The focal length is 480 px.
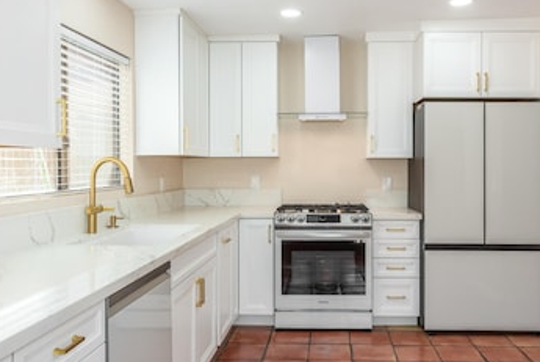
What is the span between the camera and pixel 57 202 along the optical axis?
2419 millimetres

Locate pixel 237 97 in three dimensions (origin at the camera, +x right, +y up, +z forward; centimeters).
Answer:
(-28, 71, 410)

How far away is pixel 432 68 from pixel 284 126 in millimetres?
1402

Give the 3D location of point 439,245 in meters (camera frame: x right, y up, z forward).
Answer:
(1.27, -0.48, 3.62)

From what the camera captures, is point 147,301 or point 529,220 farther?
point 529,220

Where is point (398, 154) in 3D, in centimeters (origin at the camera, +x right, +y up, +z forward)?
(107, 23, 401)

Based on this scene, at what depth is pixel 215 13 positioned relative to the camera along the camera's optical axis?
345 centimetres

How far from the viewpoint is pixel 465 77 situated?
3.63 meters

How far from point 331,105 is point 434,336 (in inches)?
77.7

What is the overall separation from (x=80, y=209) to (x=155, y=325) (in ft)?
3.12

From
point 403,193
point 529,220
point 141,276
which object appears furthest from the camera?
point 403,193

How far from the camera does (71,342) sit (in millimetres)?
1320

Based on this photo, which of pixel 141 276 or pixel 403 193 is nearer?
pixel 141 276

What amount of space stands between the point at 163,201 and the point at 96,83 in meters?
1.19

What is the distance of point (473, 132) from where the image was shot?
139 inches

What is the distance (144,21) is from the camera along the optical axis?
338 cm

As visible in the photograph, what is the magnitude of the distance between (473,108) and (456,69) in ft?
1.12

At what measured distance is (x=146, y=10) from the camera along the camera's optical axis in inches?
132

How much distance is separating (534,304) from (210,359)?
7.82 feet

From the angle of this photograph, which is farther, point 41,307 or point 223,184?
point 223,184

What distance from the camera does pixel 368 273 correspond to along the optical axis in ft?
12.1

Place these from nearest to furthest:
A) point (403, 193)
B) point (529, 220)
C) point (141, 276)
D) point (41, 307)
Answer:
point (41, 307) → point (141, 276) → point (529, 220) → point (403, 193)

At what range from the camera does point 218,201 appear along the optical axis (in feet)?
14.6
